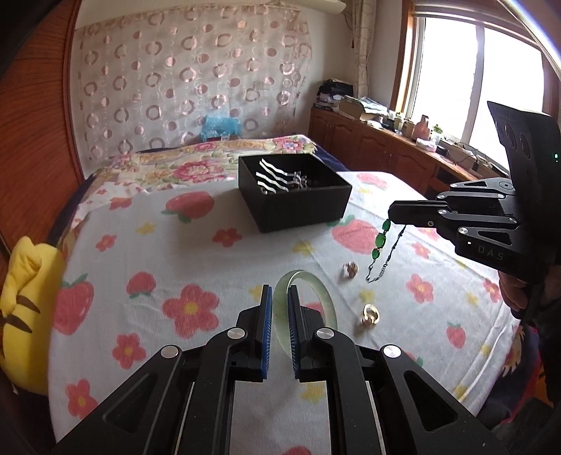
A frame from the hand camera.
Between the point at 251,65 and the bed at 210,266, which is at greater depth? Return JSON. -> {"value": "point at 251,65"}
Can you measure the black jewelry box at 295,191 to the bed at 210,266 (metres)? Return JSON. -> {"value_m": 0.13}
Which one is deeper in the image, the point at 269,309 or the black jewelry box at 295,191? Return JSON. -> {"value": "black jewelry box at 295,191"}
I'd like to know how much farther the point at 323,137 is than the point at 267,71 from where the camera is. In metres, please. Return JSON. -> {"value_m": 0.41}
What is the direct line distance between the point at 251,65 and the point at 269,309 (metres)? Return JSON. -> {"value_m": 2.18}
